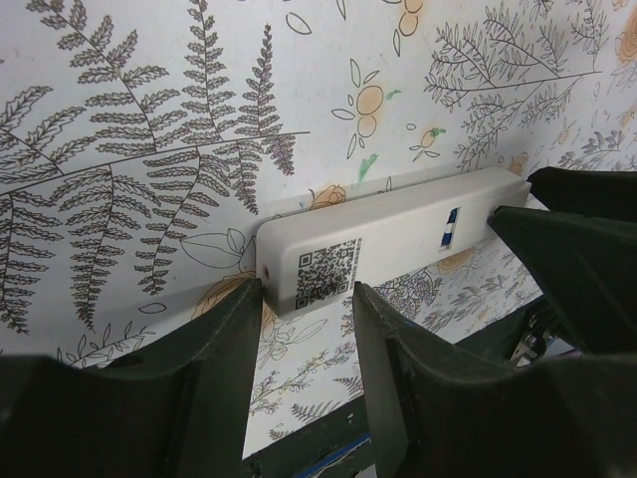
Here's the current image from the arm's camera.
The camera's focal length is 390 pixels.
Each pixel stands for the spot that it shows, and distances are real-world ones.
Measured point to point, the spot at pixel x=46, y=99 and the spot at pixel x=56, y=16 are 1.8 centimeters apart.
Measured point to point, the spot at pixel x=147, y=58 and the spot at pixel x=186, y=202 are 4.3 centimeters apart.
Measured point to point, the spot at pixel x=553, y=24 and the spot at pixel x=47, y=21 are 20.9 centimeters apart.
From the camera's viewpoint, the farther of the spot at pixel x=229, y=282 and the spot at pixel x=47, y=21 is the spot at pixel x=229, y=282.
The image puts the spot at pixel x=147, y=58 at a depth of 10.0 centimeters.
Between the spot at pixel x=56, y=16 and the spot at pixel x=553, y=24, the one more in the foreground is the spot at pixel x=56, y=16.
